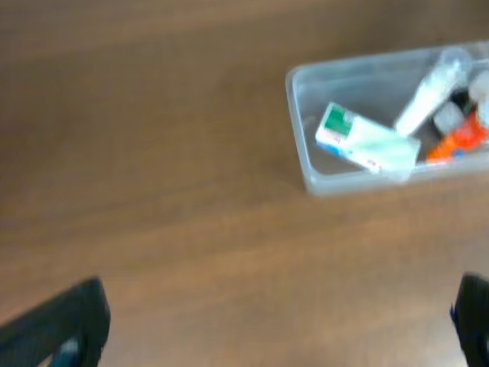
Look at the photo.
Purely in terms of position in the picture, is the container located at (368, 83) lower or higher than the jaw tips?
Higher.
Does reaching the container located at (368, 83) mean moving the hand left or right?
Right.
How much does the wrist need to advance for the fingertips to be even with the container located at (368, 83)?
0.363 m.
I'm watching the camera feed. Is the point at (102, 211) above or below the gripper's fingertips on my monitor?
Above.
